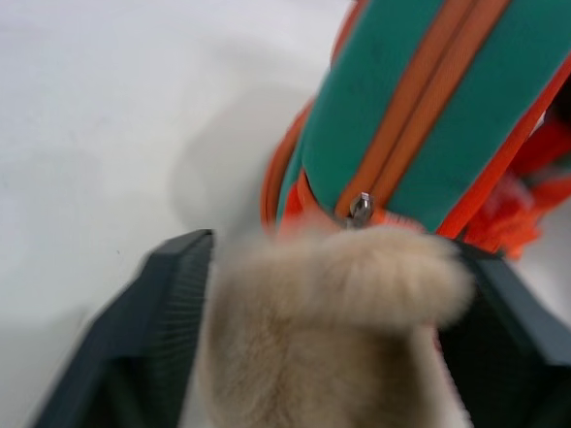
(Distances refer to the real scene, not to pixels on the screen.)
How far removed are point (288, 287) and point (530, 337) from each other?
0.142 ft

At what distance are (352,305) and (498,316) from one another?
1.00 inches

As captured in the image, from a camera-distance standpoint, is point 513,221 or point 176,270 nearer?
point 176,270

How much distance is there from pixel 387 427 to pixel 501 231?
19.6 cm

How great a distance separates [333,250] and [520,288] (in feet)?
0.114

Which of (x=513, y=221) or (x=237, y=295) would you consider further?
(x=513, y=221)

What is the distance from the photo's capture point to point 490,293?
0.222 feet

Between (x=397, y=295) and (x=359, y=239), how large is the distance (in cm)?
1.4

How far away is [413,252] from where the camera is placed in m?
0.074

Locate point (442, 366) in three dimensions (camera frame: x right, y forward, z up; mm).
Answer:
(36, 84, -35)

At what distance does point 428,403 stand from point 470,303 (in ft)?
0.085

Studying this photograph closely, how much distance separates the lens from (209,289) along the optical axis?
0.306 feet

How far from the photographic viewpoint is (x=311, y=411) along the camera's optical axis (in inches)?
3.11

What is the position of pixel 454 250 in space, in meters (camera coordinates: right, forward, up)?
(0.035, 0.078, -0.008)

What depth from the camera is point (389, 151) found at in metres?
0.104

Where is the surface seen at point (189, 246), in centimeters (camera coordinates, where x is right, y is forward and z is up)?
(-2.1, 8.4, -0.7)

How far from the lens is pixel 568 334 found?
61 mm

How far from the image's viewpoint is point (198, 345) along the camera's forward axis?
3.37 inches

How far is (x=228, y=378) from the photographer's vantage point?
0.080 metres

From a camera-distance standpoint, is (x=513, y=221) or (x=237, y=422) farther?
(x=513, y=221)

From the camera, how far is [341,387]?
0.080 metres
